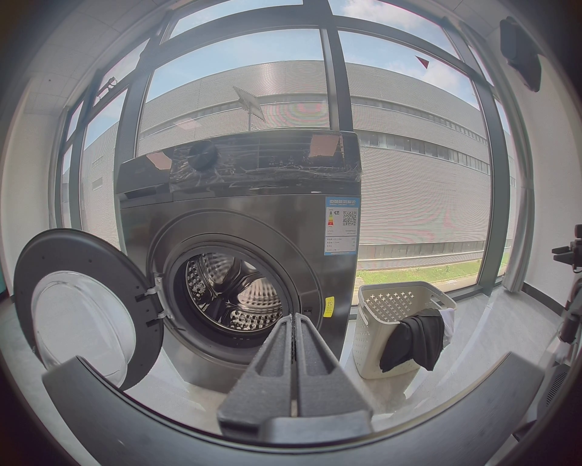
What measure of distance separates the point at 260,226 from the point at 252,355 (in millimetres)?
357

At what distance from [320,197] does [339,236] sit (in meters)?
0.08

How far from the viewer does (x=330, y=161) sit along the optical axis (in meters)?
0.26

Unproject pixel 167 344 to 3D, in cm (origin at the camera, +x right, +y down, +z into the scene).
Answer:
(-40.7, 36.9, 36.6)

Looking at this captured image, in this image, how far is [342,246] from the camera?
0.968ft

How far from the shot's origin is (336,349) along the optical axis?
1.153ft

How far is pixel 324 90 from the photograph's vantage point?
27.71 inches

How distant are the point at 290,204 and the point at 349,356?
2.553 ft

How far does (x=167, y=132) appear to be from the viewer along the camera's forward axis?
884mm

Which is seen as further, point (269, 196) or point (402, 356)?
point (402, 356)

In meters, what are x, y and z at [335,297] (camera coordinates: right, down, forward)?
(0.096, 0.138, 0.317)

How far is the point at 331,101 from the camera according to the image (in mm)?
648

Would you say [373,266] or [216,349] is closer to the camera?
[216,349]

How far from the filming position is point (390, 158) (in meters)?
0.77

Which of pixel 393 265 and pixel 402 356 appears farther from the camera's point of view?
pixel 393 265

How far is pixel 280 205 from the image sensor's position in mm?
280

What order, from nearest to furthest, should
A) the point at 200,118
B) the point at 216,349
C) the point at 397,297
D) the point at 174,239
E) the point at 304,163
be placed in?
the point at 304,163 < the point at 174,239 < the point at 216,349 < the point at 397,297 < the point at 200,118

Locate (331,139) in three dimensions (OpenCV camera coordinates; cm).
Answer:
(7.5, -17.2, 26.0)

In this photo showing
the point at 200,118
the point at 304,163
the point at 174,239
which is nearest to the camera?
the point at 304,163

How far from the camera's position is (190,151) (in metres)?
0.26

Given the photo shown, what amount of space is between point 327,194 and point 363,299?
0.46 metres

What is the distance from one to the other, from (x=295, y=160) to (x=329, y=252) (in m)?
0.18

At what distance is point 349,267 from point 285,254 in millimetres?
131
